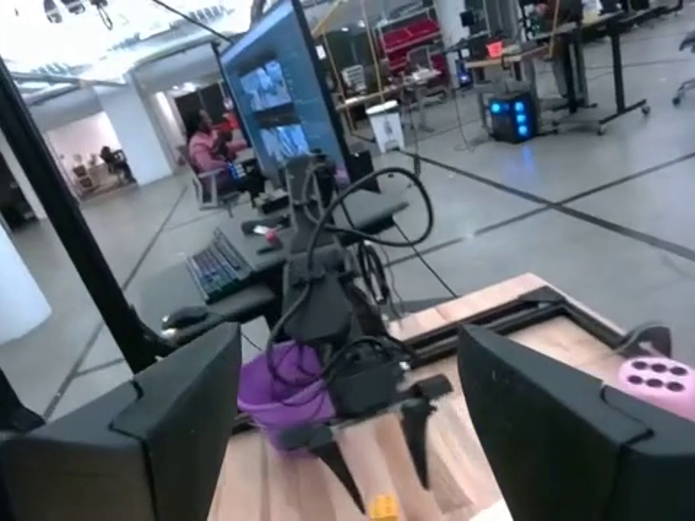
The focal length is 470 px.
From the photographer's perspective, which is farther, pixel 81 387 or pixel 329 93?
pixel 81 387

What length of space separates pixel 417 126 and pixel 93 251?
19.172 ft

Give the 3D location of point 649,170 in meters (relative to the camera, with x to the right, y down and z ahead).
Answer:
(2.142, -0.647, 3.546)

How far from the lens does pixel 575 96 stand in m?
4.981

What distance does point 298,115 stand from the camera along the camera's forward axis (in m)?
1.133

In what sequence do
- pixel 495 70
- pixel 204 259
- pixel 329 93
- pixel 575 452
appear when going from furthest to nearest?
pixel 495 70 > pixel 204 259 > pixel 329 93 > pixel 575 452

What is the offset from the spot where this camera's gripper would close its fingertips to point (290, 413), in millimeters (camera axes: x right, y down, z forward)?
(-85, 200, 563)

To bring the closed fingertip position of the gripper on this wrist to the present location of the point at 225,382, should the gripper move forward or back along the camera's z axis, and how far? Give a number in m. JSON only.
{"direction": "back", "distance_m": 0.020}

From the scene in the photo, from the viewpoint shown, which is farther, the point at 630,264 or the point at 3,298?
the point at 3,298

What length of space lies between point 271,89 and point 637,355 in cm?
97.2

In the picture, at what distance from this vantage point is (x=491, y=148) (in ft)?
17.136

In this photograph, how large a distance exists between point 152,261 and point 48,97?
2.721 metres

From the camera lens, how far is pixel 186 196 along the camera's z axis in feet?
17.232

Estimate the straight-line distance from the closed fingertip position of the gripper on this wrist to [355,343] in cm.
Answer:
37.1

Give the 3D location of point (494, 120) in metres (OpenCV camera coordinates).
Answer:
(1.538, -1.480, 5.137)

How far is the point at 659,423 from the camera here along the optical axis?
2.61 inches

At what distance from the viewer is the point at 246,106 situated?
4.682 feet

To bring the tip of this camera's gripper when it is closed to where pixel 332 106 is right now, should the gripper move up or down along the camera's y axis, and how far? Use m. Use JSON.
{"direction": "up", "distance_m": 0.347}

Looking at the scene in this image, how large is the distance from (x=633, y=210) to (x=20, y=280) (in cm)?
459.1

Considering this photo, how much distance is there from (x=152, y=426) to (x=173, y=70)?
6.003 m

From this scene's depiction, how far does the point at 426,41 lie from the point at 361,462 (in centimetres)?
587.6

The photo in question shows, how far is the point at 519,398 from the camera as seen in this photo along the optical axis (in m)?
0.083

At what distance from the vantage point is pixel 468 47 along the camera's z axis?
217.19 inches

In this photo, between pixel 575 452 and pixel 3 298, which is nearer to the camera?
pixel 575 452

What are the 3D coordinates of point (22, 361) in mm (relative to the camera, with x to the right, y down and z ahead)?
(-2485, 769, 3384)

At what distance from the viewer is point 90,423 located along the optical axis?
0.195ft

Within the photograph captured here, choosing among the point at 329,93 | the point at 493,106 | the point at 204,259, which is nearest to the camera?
the point at 329,93
